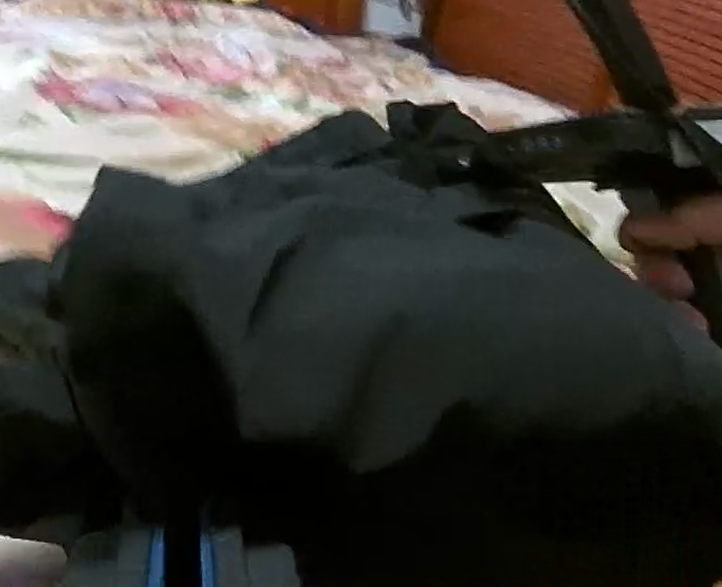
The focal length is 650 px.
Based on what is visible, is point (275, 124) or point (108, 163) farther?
point (275, 124)

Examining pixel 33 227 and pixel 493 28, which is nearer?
pixel 33 227

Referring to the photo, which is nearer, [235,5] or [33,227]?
[33,227]

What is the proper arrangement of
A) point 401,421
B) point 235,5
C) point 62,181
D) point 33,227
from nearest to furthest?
point 401,421, point 33,227, point 62,181, point 235,5

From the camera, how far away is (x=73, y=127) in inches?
22.53

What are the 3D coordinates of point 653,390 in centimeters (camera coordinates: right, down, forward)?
(6.2, 1.9, 12.6)

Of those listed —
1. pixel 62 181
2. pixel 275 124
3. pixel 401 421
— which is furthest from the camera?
pixel 275 124

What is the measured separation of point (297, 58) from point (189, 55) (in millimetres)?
266

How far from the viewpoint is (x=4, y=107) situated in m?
0.59

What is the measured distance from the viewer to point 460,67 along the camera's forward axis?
177.3cm

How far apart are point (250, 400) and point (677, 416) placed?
0.298ft

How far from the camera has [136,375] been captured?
0.10 meters

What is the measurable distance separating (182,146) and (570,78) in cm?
113.2

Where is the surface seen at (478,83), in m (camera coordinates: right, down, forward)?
(0.264, -0.438, 1.338)

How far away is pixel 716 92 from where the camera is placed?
110.5cm

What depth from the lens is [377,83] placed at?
4.056ft

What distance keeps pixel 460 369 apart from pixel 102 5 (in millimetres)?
1551

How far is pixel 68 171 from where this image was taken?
0.47 meters

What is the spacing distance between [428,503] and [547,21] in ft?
5.23

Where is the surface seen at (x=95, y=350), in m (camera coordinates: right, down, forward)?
(-0.044, 0.009, 0.103)

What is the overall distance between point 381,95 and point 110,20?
661 mm

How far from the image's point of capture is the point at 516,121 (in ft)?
3.52

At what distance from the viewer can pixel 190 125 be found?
674mm
